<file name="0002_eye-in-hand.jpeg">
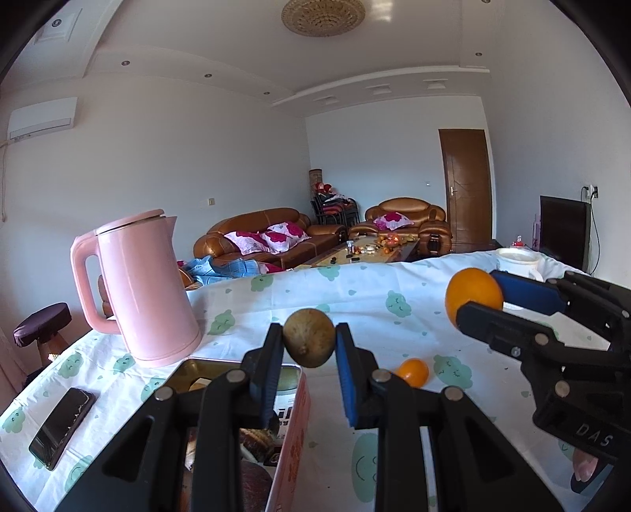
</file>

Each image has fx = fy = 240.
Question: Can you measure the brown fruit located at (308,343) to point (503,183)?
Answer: 13.9 ft

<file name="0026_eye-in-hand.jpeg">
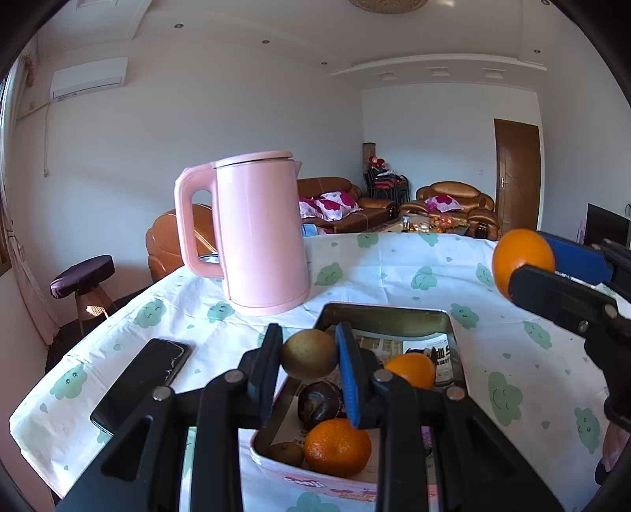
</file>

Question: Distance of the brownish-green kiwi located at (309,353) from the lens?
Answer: 0.3 ft

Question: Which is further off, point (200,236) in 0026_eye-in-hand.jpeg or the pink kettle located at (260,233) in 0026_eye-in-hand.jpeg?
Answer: point (200,236) in 0026_eye-in-hand.jpeg

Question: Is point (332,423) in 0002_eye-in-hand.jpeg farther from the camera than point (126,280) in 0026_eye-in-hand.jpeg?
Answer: no

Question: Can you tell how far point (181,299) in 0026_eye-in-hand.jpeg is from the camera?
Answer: 1.2 ft

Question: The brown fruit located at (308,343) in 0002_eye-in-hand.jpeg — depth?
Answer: 0.3 ft

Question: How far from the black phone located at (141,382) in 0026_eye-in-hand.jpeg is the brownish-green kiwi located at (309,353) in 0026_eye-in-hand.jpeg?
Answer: 0.8 ft

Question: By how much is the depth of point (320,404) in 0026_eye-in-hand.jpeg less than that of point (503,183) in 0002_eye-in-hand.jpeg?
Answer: 8.3 ft

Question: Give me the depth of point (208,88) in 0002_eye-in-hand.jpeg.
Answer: 7.7 ft

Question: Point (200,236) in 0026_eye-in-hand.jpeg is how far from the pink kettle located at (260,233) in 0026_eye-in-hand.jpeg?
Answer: 3.2 ft

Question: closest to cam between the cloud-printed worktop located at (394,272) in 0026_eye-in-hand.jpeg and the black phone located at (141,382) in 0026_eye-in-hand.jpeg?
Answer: the black phone

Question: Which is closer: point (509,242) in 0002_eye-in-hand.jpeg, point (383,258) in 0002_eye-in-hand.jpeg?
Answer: point (383,258) in 0002_eye-in-hand.jpeg

